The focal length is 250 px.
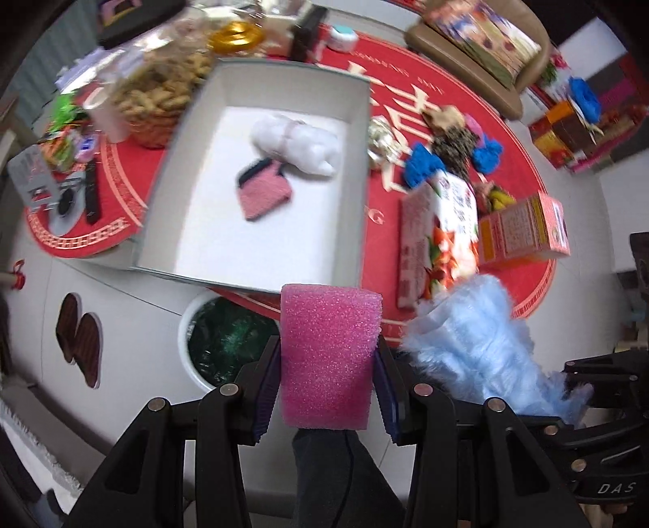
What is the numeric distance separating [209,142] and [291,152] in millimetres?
130

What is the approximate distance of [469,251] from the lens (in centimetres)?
24.0

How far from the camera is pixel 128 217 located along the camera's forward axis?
0.255m

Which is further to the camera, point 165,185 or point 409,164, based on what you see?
point 409,164

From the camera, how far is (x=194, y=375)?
1.245 ft

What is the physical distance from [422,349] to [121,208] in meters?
0.385

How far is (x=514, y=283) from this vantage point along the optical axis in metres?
0.371

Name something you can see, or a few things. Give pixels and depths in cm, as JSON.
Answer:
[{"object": "pink rectangular foam block", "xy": [330, 357], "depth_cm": 10.2}, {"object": "red printed cloth", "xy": [523, 297], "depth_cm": 37.4}, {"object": "white floor", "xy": [147, 323], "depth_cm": 61.7}]

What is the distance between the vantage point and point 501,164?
16.07 inches

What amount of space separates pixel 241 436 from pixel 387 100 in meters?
0.494

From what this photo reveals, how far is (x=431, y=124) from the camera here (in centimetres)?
36.3

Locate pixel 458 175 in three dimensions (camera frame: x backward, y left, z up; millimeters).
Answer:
(-336, -210, 162)

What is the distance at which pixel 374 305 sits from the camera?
0.335ft

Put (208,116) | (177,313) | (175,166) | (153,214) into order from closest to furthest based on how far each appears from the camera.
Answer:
1. (153,214)
2. (175,166)
3. (208,116)
4. (177,313)

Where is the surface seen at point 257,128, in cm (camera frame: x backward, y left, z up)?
(-27.3, 8.9, 19.1)

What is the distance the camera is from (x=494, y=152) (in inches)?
14.11

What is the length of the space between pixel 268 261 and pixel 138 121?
10.31 inches

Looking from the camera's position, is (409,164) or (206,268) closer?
(206,268)
